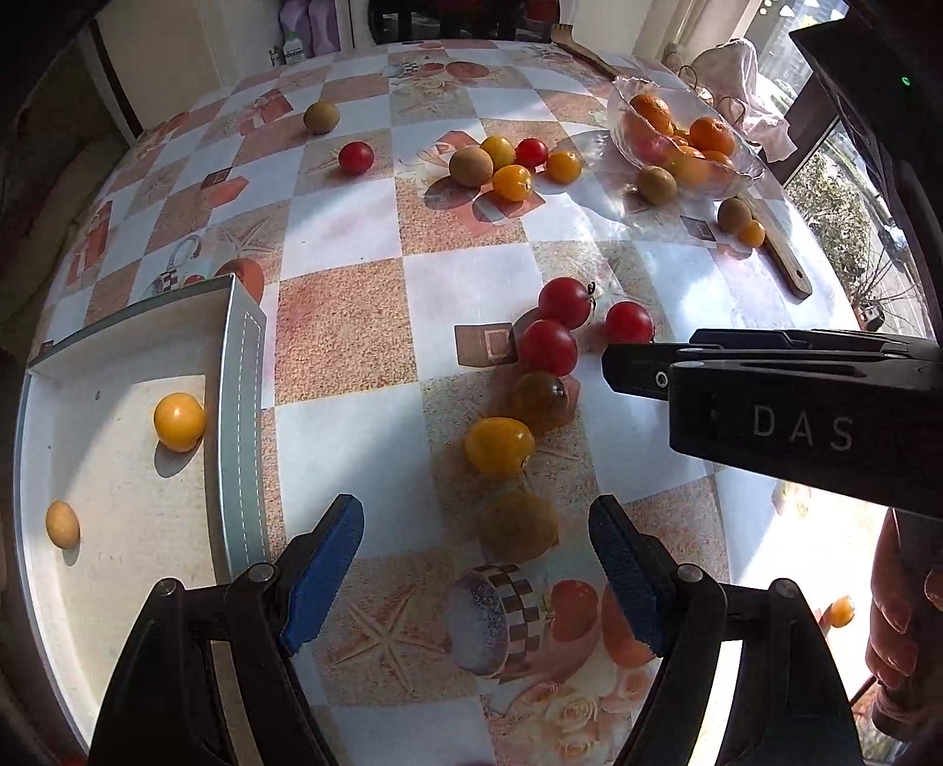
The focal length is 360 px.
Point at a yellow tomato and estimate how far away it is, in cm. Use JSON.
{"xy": [499, 445], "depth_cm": 12.2}
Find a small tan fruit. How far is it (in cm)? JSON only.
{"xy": [656, 184], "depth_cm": 17.5}
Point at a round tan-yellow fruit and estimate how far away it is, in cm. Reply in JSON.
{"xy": [470, 166], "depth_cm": 16.6}
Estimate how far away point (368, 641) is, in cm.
11.5
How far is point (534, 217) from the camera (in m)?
0.18
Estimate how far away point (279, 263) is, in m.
0.16
